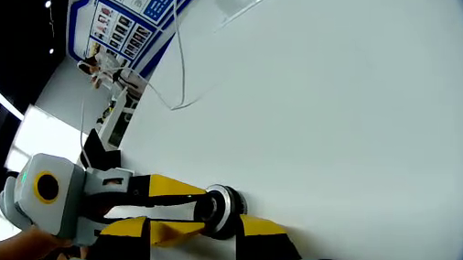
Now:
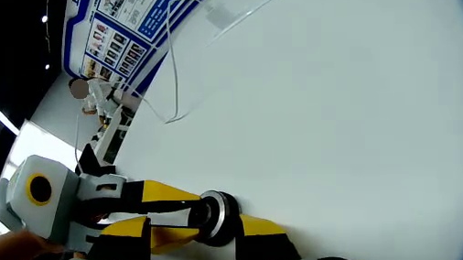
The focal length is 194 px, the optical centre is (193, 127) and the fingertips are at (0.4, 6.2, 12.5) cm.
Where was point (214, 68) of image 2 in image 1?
[222, 55]
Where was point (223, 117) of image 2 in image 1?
[231, 108]
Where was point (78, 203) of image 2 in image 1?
[85, 198]
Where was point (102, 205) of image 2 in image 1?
[110, 199]
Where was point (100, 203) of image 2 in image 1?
[107, 197]
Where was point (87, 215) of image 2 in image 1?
[95, 209]
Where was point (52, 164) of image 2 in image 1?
[58, 161]
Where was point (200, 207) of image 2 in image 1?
[206, 201]
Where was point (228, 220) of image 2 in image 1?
[233, 215]
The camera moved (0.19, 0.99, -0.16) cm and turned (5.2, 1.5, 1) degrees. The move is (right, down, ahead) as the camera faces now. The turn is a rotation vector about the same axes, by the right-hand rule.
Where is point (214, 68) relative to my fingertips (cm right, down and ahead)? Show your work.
Match in image 1: (222, 55)
Lens distortion: small
Without the rotation = (222, 55) rotated by (-5.2, -1.5, -1) degrees = (215, 74)
Shift in y = 74 − 68 = 6 px, too small to triangulate
Depth by eye ≈ 31.5 cm
Right of the camera ≈ 3.6 cm
Down from the camera ≈ -9.9 cm
Offset = (right, down, depth) − fingertips = (3.6, -9.9, 31.5) − (0.4, 6.2, 12.5) = (3.2, -16.1, 19.0) cm
Between the fingers? no
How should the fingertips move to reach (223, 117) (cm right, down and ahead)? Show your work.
Match in image 1: (231, 108)
Lens distortion: small
Without the rotation = (231, 108) rotated by (-5.2, -1.5, -1) degrees = (225, 125)
Shift in y = 125 − 117 = 8 px, too small to triangulate
Depth by eye ≈ 21.5 cm
Right of the camera = (x − centre x) × depth ÷ focal length = (223 − 193) × 21.5 ÷ 194 = 3.3 cm
Down from the camera = (y − centre y) × depth ÷ focal length = (117 − 127) × 21.5 ÷ 194 = -1.1 cm
Offset = (right, down, depth) − fingertips = (3.3, -1.1, 21.5) − (0.4, 6.2, 12.5) = (2.9, -7.3, 9.0) cm
Between the fingers? no
